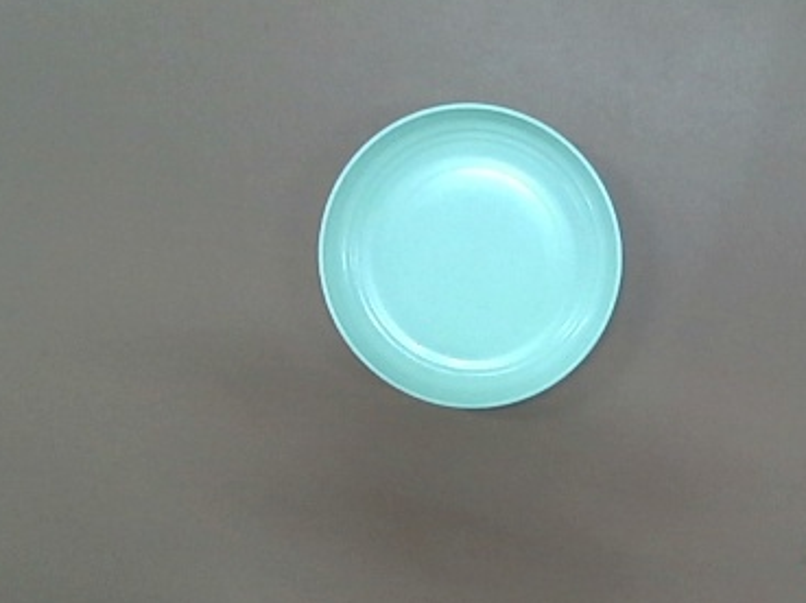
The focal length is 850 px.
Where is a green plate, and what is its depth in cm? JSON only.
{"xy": [468, 232], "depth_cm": 56.7}
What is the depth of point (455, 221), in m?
0.565
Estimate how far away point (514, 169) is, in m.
0.556
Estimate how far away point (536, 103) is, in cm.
55.6
